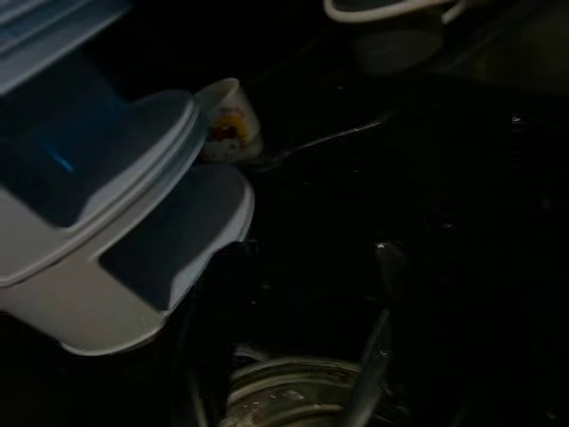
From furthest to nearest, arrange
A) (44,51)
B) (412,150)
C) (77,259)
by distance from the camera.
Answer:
(412,150), (77,259), (44,51)

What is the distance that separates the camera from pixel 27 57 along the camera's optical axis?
196mm

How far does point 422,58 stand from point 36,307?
458 mm

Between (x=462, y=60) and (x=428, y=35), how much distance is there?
0.198 ft

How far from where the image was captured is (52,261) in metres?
0.232

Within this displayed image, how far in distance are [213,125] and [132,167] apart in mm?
155

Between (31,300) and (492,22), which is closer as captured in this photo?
(31,300)

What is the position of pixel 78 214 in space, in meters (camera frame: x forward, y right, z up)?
(0.239, -0.135, -0.003)

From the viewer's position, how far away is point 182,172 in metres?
0.270

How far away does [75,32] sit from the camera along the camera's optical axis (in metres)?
0.213

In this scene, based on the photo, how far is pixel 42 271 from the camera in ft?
0.773

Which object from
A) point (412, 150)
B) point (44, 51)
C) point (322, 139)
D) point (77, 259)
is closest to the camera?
point (44, 51)

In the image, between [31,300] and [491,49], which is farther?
[491,49]

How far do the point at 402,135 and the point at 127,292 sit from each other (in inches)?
10.90

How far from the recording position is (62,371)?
32.5 cm

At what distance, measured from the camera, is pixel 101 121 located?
39.0 centimetres

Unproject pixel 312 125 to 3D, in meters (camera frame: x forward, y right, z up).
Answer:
(0.437, 0.033, 0.100)

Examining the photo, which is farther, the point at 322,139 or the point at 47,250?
the point at 322,139

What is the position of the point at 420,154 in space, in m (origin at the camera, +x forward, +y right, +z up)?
(0.321, 0.120, 0.049)

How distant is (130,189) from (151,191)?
0.014m

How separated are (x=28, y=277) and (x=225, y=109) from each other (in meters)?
0.243

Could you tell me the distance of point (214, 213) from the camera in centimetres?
36.2

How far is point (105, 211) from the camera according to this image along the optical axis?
23.8cm
